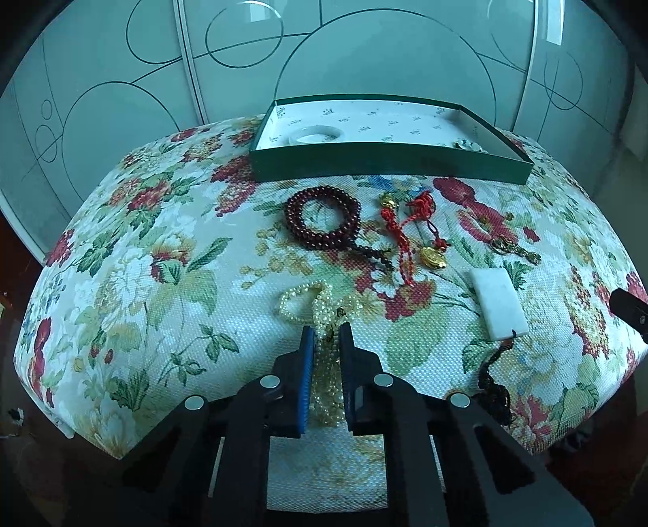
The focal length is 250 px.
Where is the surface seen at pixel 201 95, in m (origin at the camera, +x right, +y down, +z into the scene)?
(-0.256, -0.357, 0.363)

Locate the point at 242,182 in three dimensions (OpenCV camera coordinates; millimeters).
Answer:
(-87, -91, 233)

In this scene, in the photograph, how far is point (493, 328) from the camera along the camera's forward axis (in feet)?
0.413

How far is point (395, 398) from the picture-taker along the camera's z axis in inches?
2.69

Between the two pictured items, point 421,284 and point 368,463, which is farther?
point 421,284

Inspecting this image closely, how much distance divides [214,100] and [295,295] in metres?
0.479

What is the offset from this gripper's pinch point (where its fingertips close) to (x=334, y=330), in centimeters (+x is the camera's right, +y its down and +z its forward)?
(0.4, -0.2, 0.3)

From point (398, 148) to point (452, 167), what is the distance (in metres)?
0.066

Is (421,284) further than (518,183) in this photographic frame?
No

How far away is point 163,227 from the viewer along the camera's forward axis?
201 millimetres

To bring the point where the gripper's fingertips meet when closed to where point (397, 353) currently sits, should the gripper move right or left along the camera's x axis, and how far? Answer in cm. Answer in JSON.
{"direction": "right", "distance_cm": 3.9}

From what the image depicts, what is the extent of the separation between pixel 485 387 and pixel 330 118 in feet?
1.281

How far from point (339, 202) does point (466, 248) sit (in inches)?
4.22

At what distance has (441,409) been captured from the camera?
0.218 ft

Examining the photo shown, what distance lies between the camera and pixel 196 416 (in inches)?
2.29

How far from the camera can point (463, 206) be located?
0.661 ft

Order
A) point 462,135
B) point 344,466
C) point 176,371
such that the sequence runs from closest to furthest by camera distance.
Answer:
1. point 344,466
2. point 176,371
3. point 462,135

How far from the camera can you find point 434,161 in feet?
0.709

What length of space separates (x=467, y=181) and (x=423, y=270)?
147mm

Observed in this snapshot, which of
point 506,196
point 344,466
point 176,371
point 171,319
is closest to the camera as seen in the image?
point 344,466

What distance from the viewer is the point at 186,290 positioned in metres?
0.157

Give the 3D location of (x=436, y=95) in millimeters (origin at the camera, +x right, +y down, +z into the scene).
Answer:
(225, -361, 380)

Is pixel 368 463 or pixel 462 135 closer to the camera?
pixel 368 463

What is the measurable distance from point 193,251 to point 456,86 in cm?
55.3

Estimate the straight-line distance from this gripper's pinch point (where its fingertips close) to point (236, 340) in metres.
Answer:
0.054

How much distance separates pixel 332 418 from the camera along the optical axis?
0.108 metres

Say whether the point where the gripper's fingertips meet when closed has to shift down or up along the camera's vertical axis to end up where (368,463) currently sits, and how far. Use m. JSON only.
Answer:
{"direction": "down", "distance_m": 0.058}
